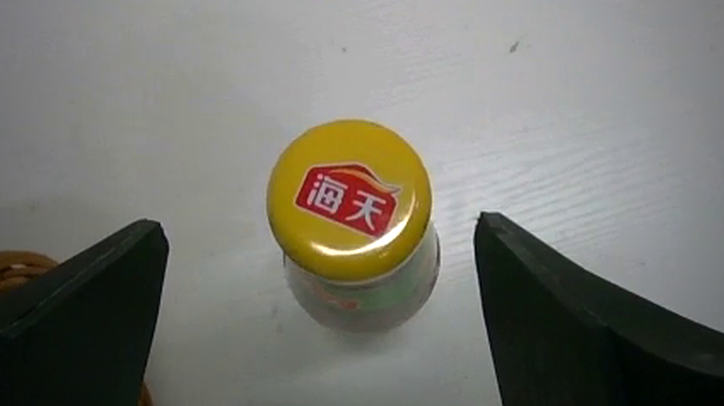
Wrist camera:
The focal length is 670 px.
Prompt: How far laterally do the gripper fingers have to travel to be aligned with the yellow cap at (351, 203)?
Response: 0.3 inches right

